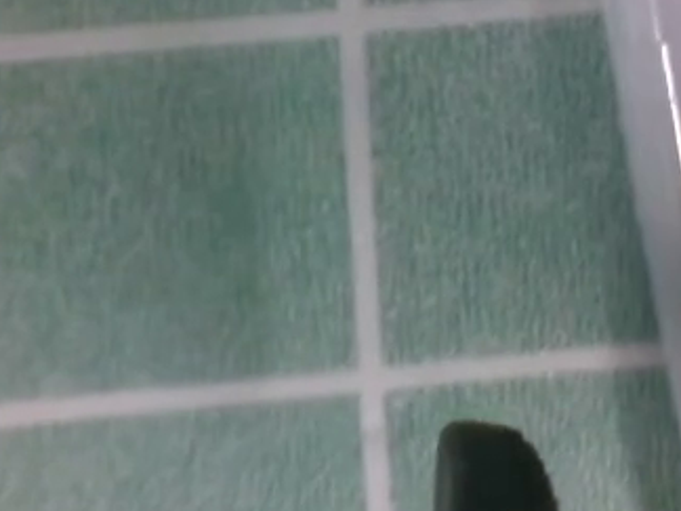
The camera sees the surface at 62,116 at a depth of 5 inches.
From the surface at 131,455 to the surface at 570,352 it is 2 inches.
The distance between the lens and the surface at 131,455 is 5 inches.
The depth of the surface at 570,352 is 6 inches.
